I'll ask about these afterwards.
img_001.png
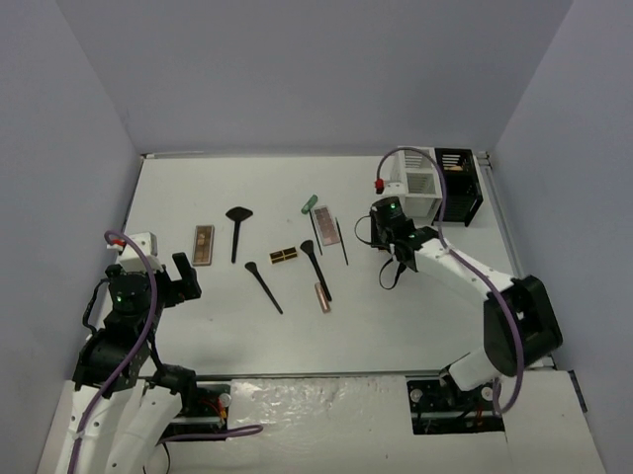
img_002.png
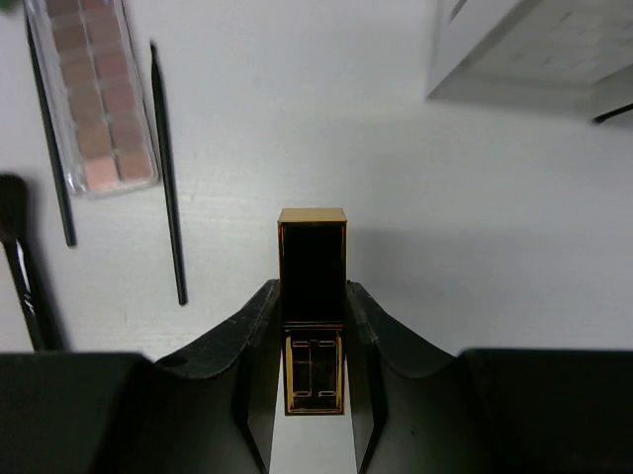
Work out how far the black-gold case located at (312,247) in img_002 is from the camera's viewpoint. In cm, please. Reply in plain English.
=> The black-gold case located at (312,247) in img_002 lies at roughly 12.7 centimeters from the camera.
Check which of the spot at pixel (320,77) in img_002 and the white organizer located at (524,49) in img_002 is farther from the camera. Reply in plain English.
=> Of the two, the spot at pixel (320,77) in img_002 and the white organizer located at (524,49) in img_002, the farther is the spot at pixel (320,77) in img_002.
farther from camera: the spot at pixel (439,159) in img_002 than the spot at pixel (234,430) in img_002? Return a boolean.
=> true
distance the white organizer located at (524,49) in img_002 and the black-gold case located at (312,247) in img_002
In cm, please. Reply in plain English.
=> Measured point to point, the white organizer located at (524,49) in img_002 and the black-gold case located at (312,247) in img_002 are 14.3 centimeters apart.
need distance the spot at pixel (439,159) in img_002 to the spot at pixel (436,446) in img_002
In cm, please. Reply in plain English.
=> In the real scene, the spot at pixel (439,159) in img_002 and the spot at pixel (436,446) in img_002 are separated by 22.8 centimeters, point to point.
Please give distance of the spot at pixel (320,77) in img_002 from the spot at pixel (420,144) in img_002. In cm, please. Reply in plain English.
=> The direct distance between the spot at pixel (320,77) in img_002 and the spot at pixel (420,144) in img_002 works out to 7.6 centimeters.
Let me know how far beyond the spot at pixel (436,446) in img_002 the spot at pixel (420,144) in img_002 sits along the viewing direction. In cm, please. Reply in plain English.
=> Behind the spot at pixel (436,446) in img_002, at a greater camera distance, sits the spot at pixel (420,144) in img_002, by 20.5 centimeters.
